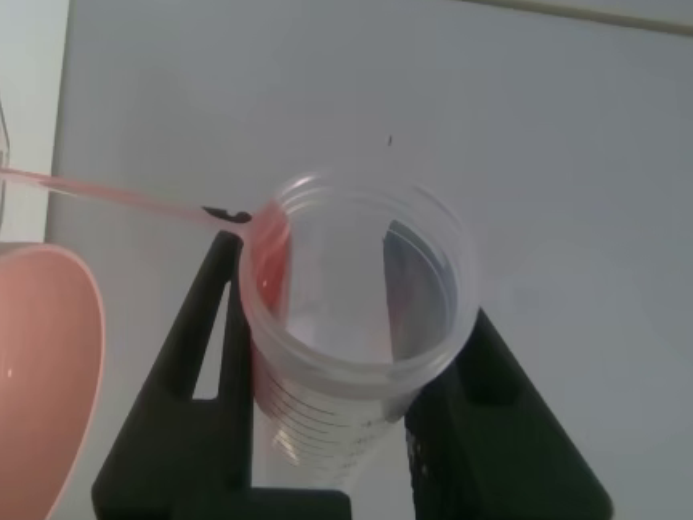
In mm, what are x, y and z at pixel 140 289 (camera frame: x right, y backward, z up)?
(-128, -310, -18)

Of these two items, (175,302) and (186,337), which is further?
(175,302)

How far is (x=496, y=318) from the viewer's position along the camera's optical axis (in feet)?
1.002

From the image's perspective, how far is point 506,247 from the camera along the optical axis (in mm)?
298

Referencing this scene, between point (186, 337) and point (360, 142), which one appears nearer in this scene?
point (186, 337)

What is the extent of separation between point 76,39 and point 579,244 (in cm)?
30.5

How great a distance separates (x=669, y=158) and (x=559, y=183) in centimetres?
5.4

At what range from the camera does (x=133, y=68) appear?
0.286m

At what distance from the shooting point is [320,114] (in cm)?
28.8

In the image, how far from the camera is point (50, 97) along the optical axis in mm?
279

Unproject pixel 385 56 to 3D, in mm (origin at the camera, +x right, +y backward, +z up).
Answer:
(20, -282, 108)

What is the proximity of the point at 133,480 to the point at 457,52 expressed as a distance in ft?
0.885

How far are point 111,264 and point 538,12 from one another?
275mm

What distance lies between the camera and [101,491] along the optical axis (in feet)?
0.207

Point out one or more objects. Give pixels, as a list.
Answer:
- tube (355, 344)

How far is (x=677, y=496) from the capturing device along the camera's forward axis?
32.2cm

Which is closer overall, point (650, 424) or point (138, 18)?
point (138, 18)

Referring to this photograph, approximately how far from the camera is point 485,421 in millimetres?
80
